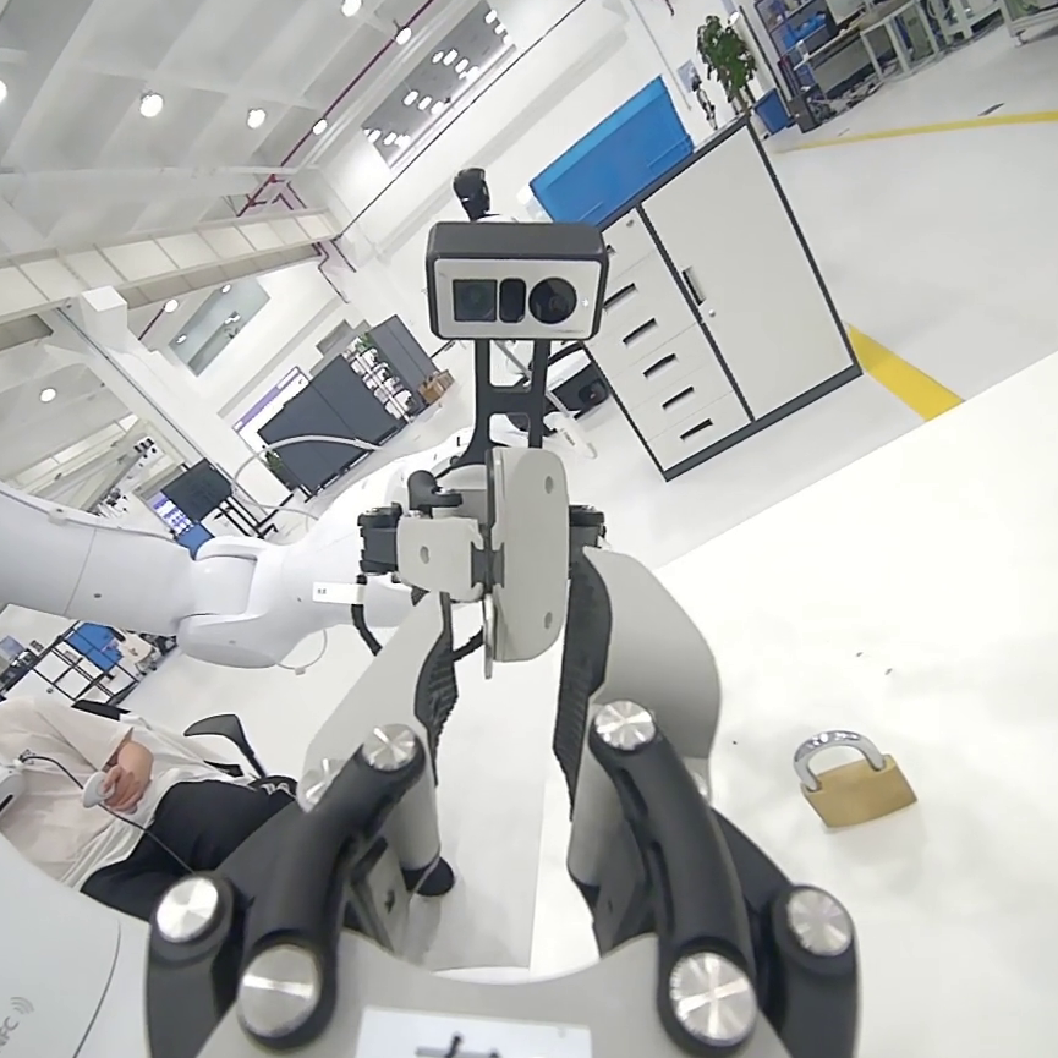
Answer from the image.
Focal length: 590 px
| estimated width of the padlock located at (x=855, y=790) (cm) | 4.5 |
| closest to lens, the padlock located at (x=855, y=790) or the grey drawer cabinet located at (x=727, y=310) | padlock |
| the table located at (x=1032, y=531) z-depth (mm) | 332 |
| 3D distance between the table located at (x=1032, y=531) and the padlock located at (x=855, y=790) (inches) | 7.9 |
